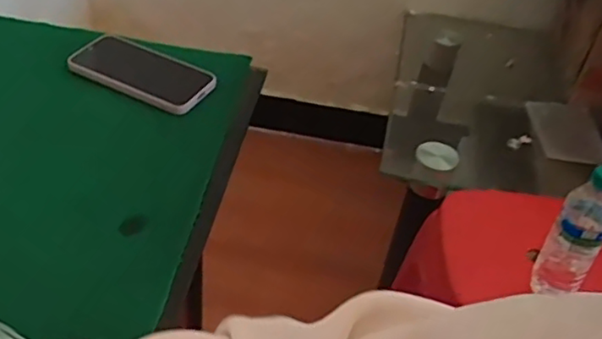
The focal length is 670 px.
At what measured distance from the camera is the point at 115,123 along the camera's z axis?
0.67m

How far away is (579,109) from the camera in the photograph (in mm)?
1274

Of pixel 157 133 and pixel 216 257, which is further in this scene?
pixel 216 257

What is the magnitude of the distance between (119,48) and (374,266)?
3.141 feet

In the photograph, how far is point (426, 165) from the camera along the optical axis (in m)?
1.21

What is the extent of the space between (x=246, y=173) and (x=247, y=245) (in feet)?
0.55

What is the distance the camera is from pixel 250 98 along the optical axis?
0.72 metres

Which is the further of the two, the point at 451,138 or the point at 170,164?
the point at 451,138

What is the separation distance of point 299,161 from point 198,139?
100.6 centimetres

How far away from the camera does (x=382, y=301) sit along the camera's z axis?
1.236 ft

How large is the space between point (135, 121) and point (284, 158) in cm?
98.3

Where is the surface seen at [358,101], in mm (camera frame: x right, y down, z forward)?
(166, -197, 1925)

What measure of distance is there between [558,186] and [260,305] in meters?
0.68

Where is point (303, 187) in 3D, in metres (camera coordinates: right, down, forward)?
(0.005, 0.042, 1.597)

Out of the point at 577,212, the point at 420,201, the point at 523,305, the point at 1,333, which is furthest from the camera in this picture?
the point at 420,201

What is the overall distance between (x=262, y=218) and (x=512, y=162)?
1.882 feet

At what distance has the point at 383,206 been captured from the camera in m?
1.59

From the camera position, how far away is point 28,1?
4.713 ft

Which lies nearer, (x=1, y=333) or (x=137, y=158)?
(x=1, y=333)

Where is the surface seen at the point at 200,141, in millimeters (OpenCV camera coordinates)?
(-103, -29, 680)

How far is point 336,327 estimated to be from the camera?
365mm

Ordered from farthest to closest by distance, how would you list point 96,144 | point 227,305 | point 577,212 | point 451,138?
1. point 451,138
2. point 227,305
3. point 577,212
4. point 96,144

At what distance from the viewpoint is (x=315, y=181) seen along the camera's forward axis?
162.7 centimetres
